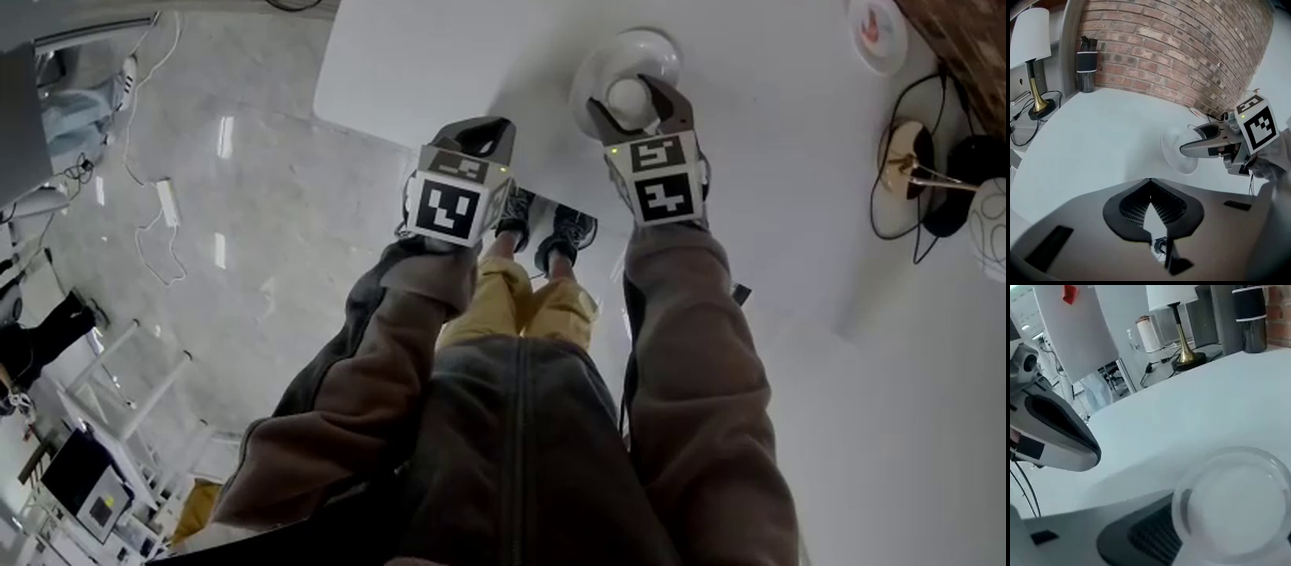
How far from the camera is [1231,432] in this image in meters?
0.195

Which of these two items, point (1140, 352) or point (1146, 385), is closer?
point (1146, 385)

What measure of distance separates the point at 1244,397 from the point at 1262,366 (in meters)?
0.144

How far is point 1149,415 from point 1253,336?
1.167 ft

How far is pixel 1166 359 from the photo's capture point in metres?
0.693

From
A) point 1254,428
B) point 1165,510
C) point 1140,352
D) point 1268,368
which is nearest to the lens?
point 1165,510

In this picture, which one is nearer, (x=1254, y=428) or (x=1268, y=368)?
(x=1254, y=428)

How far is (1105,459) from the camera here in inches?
11.08

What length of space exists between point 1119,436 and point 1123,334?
1482mm

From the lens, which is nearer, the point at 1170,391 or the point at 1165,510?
the point at 1165,510

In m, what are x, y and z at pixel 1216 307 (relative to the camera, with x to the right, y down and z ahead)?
(0.173, -0.382, 0.423)

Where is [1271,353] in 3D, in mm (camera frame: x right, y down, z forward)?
(313, -207, 335)

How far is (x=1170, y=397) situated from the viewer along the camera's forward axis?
13.75 inches

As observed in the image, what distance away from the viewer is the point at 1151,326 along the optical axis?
0.932 m

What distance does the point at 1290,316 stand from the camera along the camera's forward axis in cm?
27.1

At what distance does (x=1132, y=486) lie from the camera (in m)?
0.213

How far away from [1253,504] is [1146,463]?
0.593ft

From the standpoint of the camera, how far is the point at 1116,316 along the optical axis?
1425mm

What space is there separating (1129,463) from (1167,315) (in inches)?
49.37

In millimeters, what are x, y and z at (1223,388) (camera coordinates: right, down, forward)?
(136, -74, 291)

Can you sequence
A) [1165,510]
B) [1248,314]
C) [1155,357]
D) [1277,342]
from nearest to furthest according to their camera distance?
[1165,510]
[1248,314]
[1277,342]
[1155,357]

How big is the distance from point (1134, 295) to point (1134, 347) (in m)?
0.689

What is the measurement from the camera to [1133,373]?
1690 millimetres
